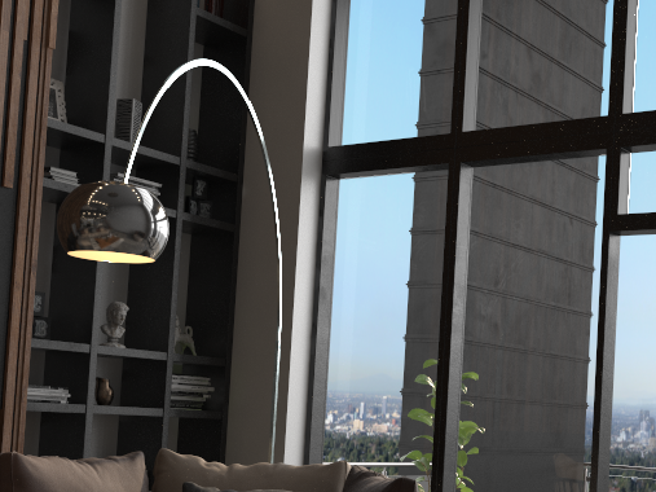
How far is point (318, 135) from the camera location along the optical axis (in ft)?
20.6

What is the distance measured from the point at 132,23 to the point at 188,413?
6.93 feet

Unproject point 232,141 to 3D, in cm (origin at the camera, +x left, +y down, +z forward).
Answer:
(53, -57, 644)

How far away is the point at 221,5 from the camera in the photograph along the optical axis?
650cm

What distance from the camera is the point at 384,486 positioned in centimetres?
361

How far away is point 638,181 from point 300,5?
2168 millimetres

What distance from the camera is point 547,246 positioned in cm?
547

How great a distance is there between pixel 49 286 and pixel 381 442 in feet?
6.13

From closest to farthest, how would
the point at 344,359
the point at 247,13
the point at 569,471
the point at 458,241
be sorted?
1. the point at 569,471
2. the point at 458,241
3. the point at 344,359
4. the point at 247,13

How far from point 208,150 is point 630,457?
18135 millimetres

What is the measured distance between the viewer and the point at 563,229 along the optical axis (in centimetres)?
543

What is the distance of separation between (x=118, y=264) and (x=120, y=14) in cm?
128

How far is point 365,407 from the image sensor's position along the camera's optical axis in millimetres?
5986

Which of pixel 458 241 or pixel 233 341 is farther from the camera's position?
pixel 233 341

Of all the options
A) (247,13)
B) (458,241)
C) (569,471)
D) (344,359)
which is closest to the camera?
(569,471)

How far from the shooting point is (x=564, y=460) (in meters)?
5.23

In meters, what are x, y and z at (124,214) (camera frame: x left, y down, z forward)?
(0.56, -0.08, 3.20)

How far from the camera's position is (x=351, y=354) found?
6.10m

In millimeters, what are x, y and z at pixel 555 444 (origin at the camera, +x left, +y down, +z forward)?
(-1081, 941, 5274)

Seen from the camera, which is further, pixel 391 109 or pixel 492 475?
pixel 391 109

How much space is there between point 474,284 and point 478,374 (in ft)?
1.51

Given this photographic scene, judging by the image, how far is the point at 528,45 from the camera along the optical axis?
5.72 metres
